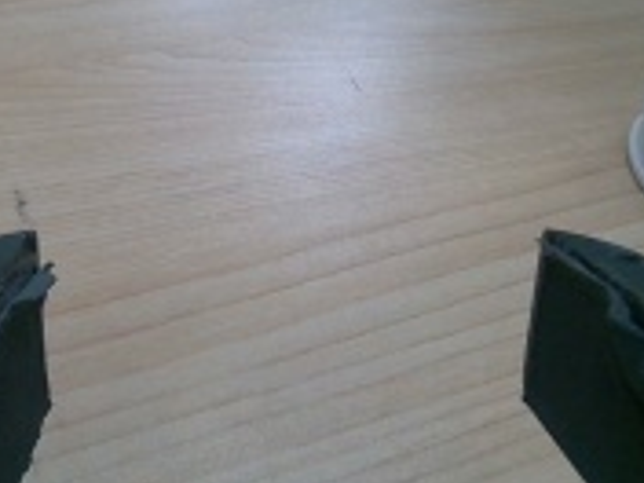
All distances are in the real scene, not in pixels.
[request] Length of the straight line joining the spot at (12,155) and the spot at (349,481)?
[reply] About 5.3 in apart.
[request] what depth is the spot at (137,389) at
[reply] Roughly 6.9 in.
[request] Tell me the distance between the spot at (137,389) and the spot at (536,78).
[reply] Around 7.6 in.
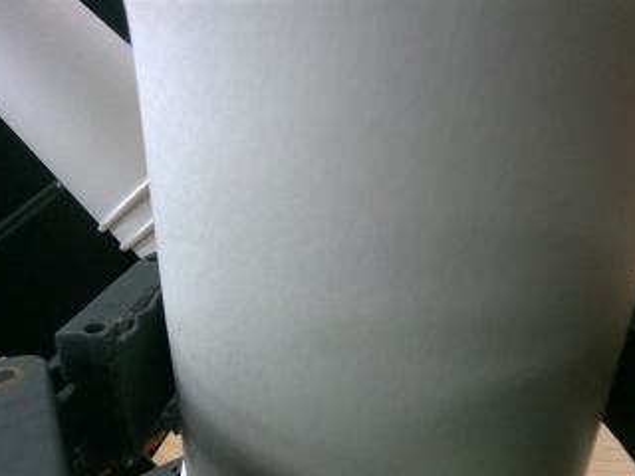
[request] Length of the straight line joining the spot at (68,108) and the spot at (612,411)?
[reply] About 9.1 in apart.
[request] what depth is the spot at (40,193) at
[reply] Roughly 49.5 in.
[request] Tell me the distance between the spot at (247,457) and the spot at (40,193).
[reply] Around 56.5 in.
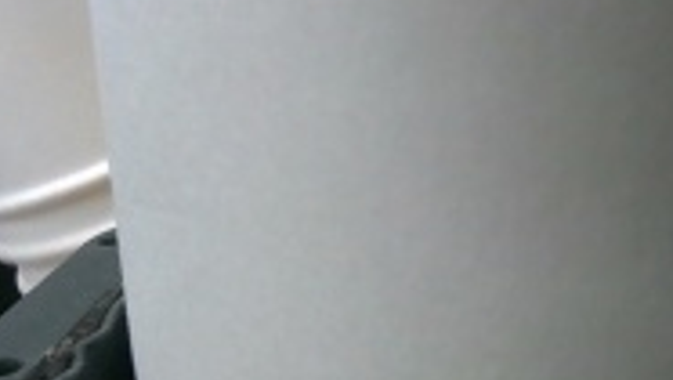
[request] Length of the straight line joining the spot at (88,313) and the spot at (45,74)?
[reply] About 5.5 in apart.
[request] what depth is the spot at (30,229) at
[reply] Roughly 8.3 in.
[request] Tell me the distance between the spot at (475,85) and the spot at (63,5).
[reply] Around 7.0 in.
